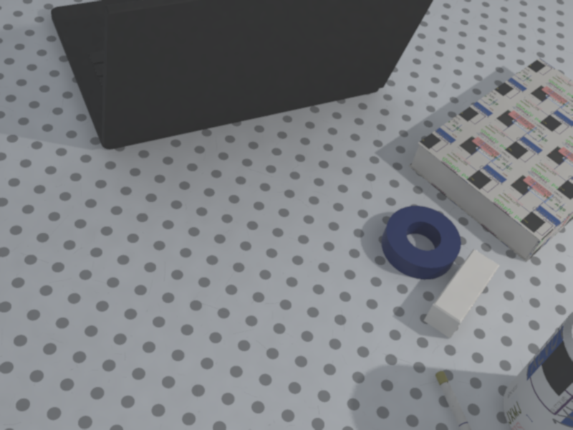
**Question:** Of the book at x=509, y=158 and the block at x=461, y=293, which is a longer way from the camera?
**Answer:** The book.

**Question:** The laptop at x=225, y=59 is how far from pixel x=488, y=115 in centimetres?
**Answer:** 28.5 centimeters.

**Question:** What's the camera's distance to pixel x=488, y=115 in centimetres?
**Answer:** 77.6 centimeters.

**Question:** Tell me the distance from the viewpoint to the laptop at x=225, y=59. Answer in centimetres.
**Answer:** 65.6 centimeters.

